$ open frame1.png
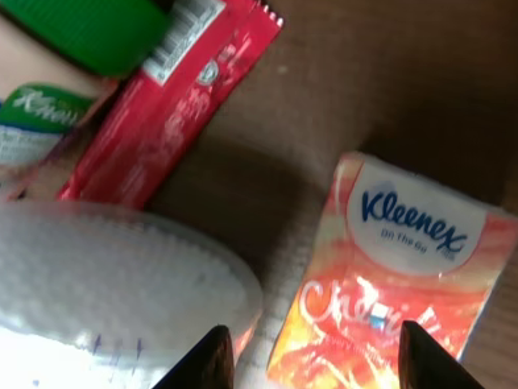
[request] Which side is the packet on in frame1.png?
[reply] right
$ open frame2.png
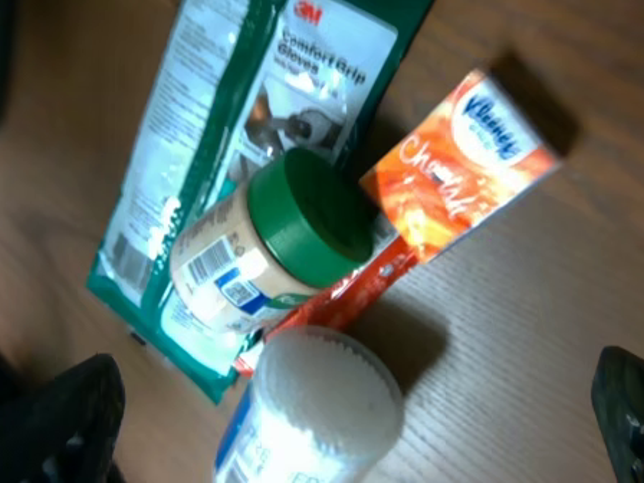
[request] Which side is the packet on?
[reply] right
